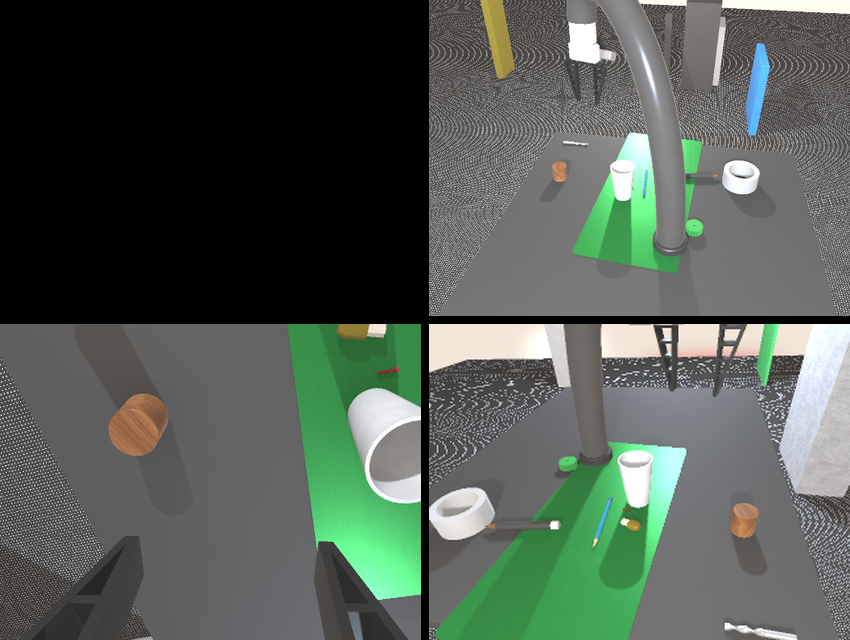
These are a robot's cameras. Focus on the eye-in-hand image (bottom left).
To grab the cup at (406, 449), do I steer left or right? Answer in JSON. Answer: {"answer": "right"}
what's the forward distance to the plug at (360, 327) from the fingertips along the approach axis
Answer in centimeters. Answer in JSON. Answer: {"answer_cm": 24.6}
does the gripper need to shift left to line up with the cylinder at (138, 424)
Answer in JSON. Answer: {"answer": true}
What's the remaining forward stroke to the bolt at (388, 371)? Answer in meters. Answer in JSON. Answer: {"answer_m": 0.257}
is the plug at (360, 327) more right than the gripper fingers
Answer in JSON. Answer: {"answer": true}
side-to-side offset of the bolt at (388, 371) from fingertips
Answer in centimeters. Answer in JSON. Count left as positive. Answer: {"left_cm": -12.6}
